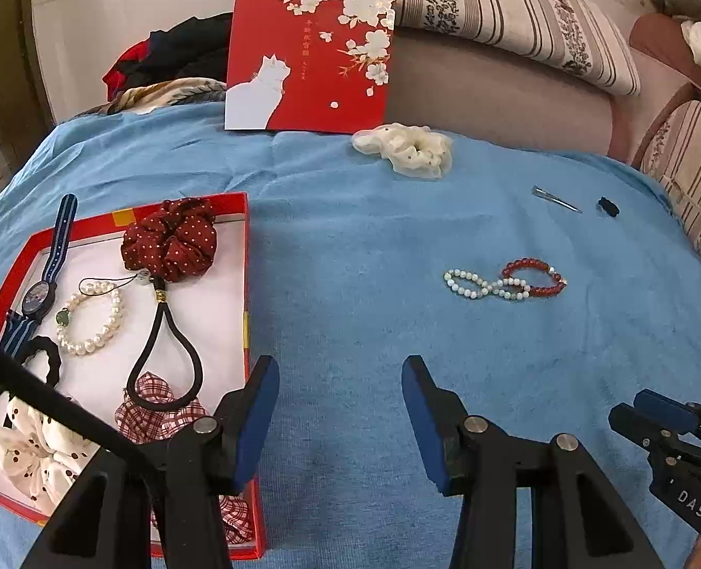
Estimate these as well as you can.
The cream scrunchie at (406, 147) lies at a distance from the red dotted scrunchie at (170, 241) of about 0.275 meters.
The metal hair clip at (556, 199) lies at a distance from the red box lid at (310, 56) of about 0.395 meters.
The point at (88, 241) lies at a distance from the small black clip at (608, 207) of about 0.662 meters.
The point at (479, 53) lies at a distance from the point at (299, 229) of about 0.471 meters.
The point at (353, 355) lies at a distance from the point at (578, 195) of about 0.438 meters.
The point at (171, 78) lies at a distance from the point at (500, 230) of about 0.649 meters.
